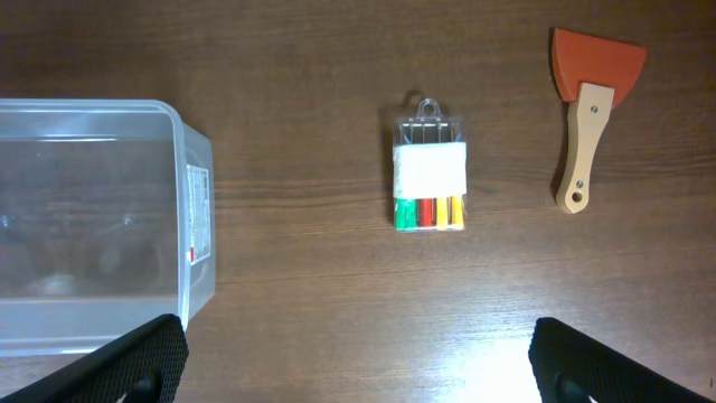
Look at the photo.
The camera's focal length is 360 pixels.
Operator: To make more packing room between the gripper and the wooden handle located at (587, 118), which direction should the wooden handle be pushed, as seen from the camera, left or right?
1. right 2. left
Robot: 1. right
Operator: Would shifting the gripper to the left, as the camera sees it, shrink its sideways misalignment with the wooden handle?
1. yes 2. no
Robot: 2. no
